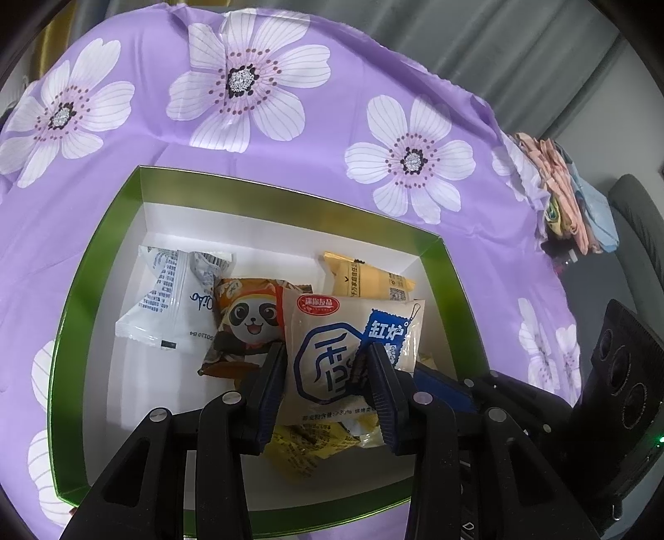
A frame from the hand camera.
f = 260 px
Q: green box visible? (Y/N)
A: Y
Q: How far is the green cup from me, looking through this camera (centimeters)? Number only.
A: green cup not found
Q: From the camera's point of view, which is nearer: the spot at pixel column 443, row 357 or the spot at pixel column 478, row 126?
A: spot at pixel column 443, row 357
Q: For this image, determine the depth of the spot at pixel column 273, row 400. Use centimeters. Number only.
A: 8.5
